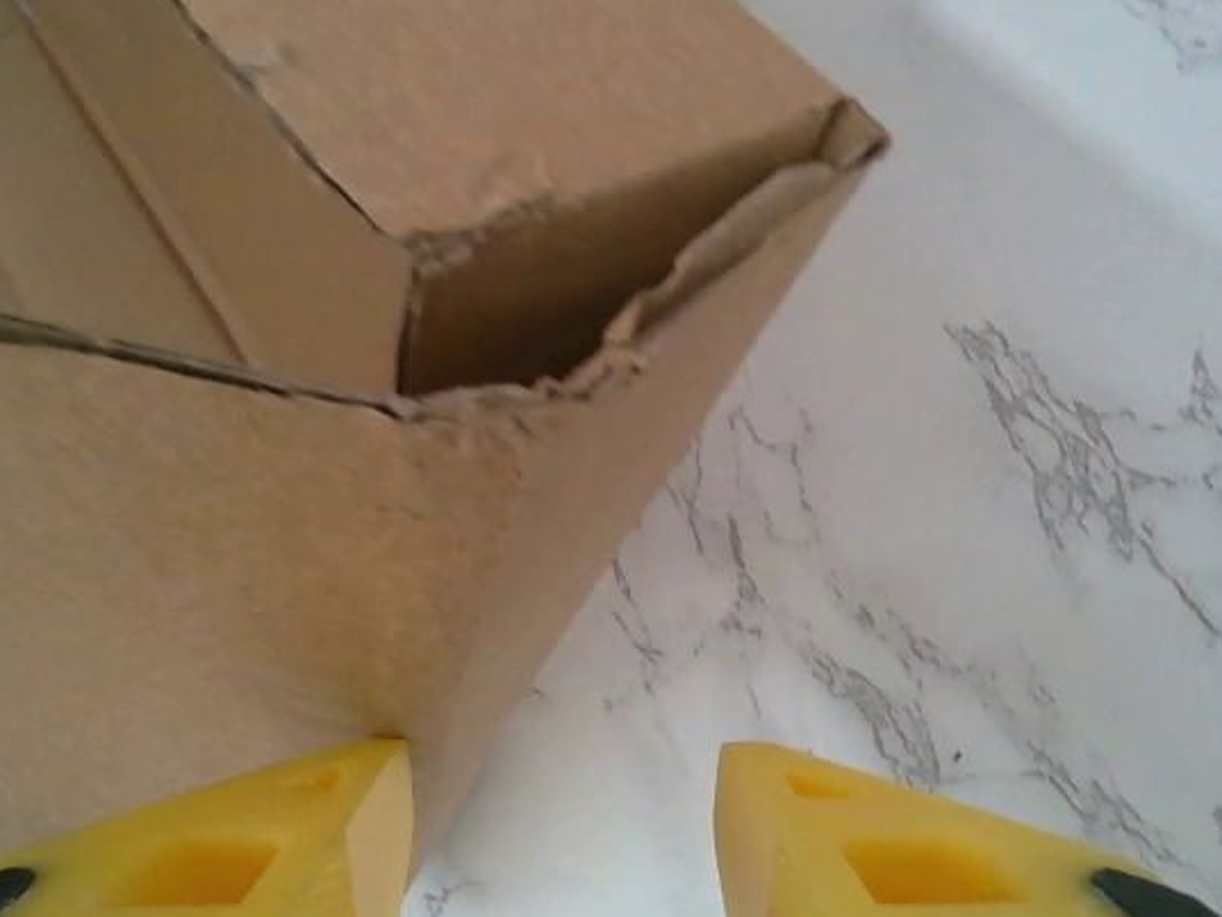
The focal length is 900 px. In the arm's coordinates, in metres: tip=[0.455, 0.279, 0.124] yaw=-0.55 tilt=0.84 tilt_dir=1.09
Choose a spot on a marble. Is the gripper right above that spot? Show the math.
Marble: pixel (959, 554)
Going straight down, the gripper lands at: (605, 806)
Offset right in the image ≈ 0.082 m
Offset up in the image ≈ 0.054 m
Image right, in the arm's axes = (cos(yaw), sin(yaw)) = (cos(-0.55), sin(-0.55)) = (0.853, -0.523)
Image up, in the arm's axes = (-sin(yaw), cos(yaw)) = (0.523, 0.853)
Move = offset right × image right + offset up × image up = 0.082 × (0.853, -0.523) + 0.054 × (0.523, 0.853) = (0.098, 0.003) m
Goal = tip + move = (0.455, 0.279) + (0.098, 0.003) = (0.553, 0.282) m
Length of the move = √(0.098² + 0.003²) = 0.098 m
Lined up (within 0.02 m)? 0.098 ≥ 0.02, so no
